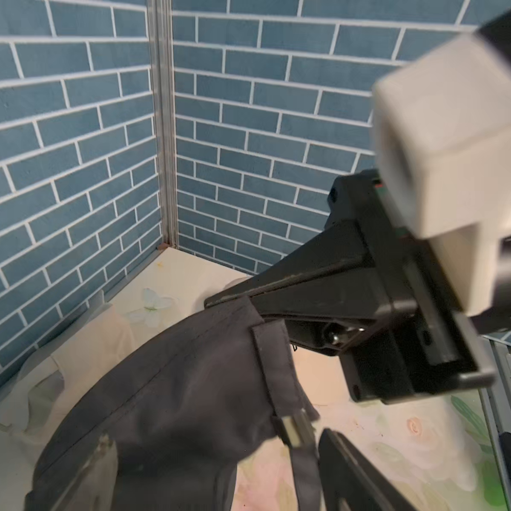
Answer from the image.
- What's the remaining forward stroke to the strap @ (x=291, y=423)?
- about 1.3 cm
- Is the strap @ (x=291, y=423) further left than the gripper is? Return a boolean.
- false
